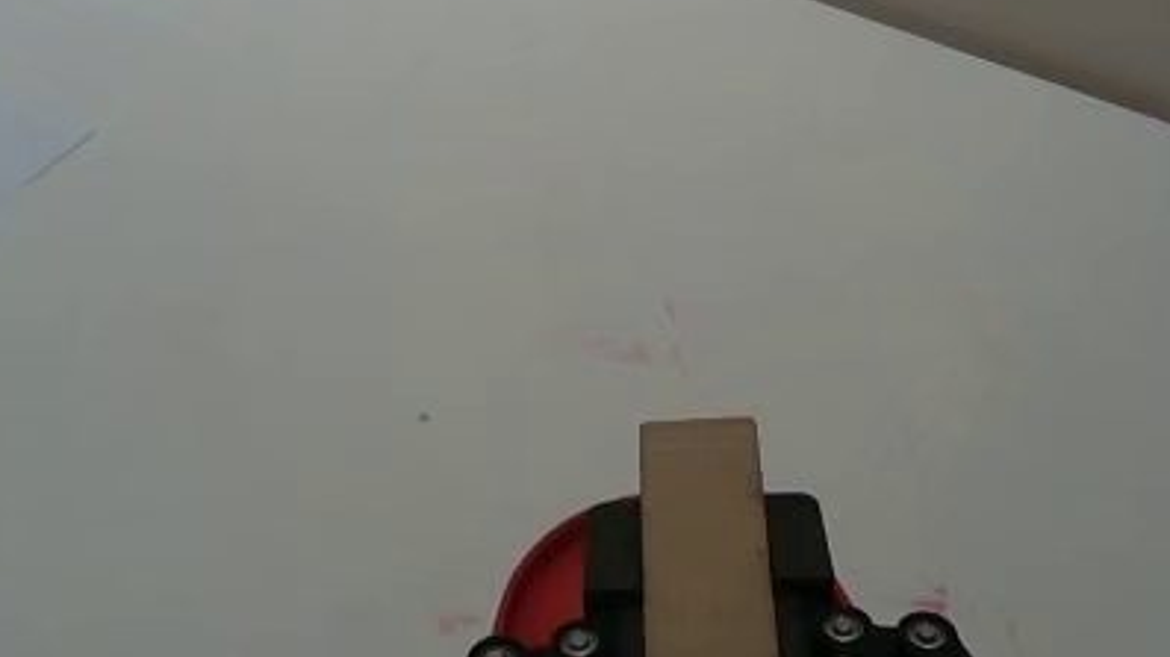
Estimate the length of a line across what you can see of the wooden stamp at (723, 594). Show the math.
True size ≈ 1.7 cm
Endpoints: (644, 598), (773, 593)
Size in pixels = √((773 − 644)² + (598 − 593)²) = 129 px
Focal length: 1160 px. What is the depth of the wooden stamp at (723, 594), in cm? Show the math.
Depth = focal length × true size / size in pixels = 1160 × 1.7 / 129 = 15.3 cm
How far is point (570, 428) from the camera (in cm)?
25.4
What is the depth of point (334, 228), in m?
0.280
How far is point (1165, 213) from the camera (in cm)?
35.3
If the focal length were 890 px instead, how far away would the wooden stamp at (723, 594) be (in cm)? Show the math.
Depth = focal length × true size / size in pixels = 890 × 1.7 / 129 = 11.7 cm
